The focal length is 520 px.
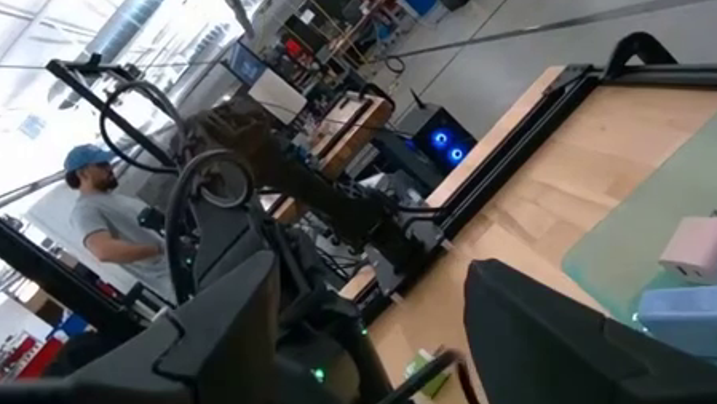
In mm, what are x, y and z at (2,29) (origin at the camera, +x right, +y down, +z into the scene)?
(-2575, -1246, 3525)

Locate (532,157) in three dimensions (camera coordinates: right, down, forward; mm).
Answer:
(245, -64, 747)

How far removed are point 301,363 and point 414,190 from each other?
2405 millimetres

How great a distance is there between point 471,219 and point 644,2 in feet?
8.64

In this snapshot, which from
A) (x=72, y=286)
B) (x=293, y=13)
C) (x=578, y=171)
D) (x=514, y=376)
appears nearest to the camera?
(x=514, y=376)

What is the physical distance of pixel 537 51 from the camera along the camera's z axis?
3445mm

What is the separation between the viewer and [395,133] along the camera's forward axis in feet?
8.51

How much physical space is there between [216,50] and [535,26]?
297.5cm

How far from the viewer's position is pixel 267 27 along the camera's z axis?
5.10 metres

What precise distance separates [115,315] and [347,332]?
58.1 cm

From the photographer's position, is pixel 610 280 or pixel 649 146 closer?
pixel 610 280

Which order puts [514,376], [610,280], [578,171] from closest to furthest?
[514,376] → [610,280] → [578,171]

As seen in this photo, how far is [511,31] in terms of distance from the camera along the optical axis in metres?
4.17

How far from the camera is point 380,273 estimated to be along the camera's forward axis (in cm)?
80.4

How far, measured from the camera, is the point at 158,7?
15.466 feet

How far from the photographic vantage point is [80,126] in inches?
187.47

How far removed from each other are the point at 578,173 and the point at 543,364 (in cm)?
60.2

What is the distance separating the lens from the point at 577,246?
0.44m

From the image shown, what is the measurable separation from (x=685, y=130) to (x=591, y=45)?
8.716 feet

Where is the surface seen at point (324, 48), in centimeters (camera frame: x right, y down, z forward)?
(-35.4, -159.8, 533.0)

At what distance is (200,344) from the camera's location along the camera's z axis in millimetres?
65

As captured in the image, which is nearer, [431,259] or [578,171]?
[578,171]

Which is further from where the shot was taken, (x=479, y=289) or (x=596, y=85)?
(x=596, y=85)
